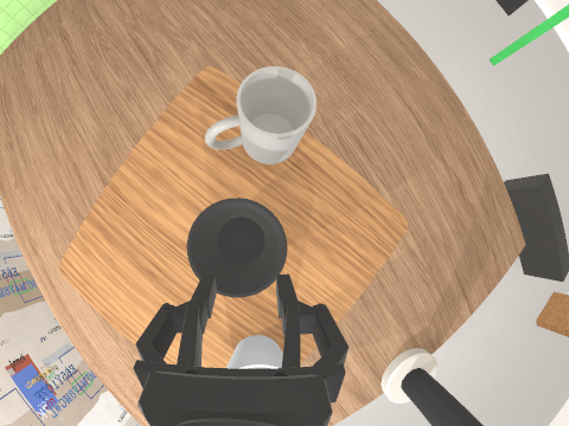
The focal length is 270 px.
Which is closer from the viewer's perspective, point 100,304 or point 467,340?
point 100,304

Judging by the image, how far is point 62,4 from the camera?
0.916 ft

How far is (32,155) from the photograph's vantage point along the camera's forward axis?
0.276 m

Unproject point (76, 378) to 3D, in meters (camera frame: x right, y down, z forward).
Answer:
(-0.448, 0.372, 0.388)

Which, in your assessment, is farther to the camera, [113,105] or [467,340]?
[467,340]

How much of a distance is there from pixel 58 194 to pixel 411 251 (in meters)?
0.495

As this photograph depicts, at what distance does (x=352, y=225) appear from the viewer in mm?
326

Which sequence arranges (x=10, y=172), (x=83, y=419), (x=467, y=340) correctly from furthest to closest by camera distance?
(x=467, y=340) → (x=83, y=419) → (x=10, y=172)

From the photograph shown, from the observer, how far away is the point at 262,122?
0.312 metres

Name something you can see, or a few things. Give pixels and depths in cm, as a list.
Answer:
- mug [269,111]: 30.8 cm
- cup [237,246]: 30.6 cm

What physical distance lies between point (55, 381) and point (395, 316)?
645 millimetres

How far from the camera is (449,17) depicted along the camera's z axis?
1344mm

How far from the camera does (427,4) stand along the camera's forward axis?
4.343 feet

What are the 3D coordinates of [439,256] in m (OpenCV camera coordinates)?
(0.222, 0.061, 0.341)

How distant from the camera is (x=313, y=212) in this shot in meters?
0.321

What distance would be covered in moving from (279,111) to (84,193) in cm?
27.5

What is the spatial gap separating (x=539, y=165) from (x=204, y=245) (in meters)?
2.390

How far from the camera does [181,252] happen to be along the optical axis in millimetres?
302
